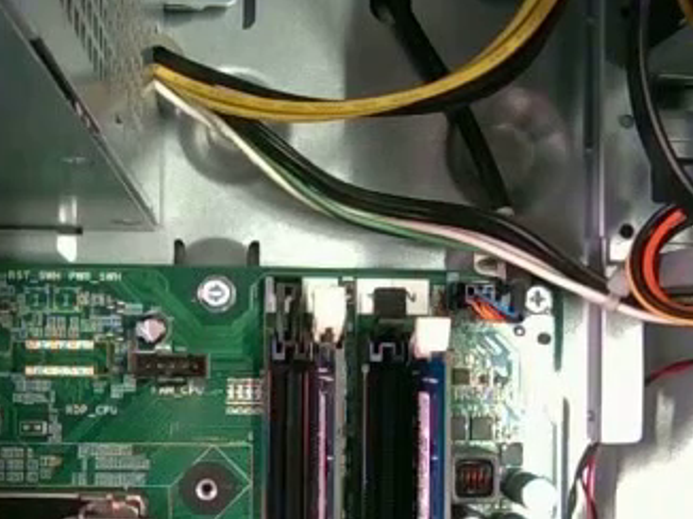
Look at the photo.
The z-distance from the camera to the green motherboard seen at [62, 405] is 18.0 centimeters.
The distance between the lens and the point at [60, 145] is 11.0 centimeters.
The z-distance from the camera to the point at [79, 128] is 10.3 centimeters.
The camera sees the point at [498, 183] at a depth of 20.5 centimeters.
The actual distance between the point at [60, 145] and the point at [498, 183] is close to 12.0 centimeters.
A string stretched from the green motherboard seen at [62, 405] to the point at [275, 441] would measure 4.9 centimeters.
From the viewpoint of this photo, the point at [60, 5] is 8.4 centimeters away.
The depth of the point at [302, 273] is 19.1 centimeters.
